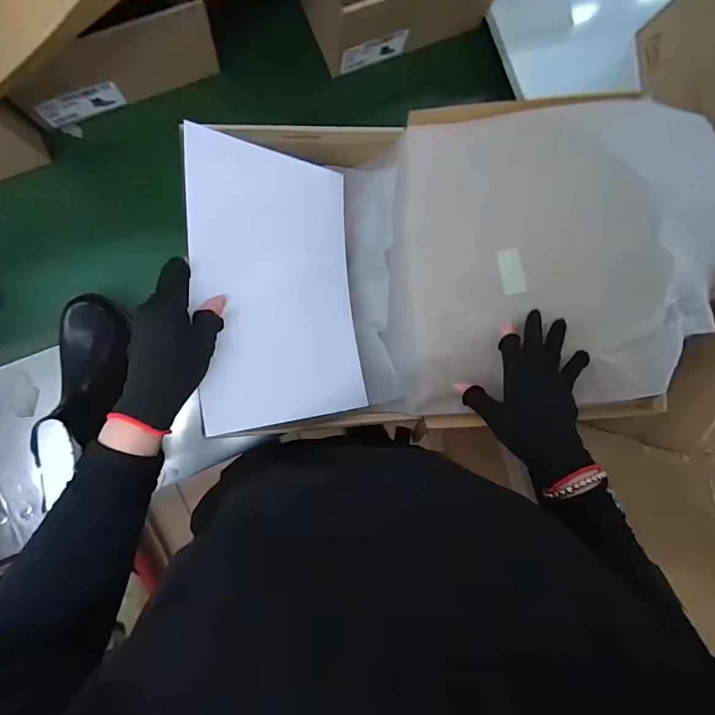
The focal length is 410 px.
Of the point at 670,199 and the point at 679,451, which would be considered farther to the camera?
the point at 679,451

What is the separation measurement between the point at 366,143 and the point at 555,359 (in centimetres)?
32.3

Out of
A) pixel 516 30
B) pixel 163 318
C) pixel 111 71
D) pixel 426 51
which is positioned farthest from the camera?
pixel 516 30

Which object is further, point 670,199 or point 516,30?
point 516,30

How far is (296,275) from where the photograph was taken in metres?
0.480

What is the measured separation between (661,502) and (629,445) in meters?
0.081

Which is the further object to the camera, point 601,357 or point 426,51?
point 426,51

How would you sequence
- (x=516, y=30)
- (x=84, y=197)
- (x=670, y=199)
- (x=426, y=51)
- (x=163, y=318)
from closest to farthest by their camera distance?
(x=163, y=318)
(x=670, y=199)
(x=84, y=197)
(x=426, y=51)
(x=516, y=30)

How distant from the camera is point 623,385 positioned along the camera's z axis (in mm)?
447

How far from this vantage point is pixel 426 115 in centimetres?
46.3

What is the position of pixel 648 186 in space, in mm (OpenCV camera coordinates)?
(295, -175, 419)

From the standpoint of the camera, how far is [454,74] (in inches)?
26.77

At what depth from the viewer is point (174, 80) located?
0.569 m

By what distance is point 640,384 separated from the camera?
17.50 inches

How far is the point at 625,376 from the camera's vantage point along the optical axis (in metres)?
0.448

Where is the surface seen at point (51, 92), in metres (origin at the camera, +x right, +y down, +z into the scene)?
(-0.380, -0.329, 0.499)

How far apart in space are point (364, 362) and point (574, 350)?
23.9cm

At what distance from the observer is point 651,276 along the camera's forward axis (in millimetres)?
429

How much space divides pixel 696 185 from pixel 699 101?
27.7cm

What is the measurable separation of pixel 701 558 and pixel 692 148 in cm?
46.8

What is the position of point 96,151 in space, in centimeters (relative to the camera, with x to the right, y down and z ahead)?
(-37.6, -29.8, 58.3)

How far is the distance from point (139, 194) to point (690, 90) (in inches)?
31.76

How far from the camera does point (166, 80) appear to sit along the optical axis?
0.564m
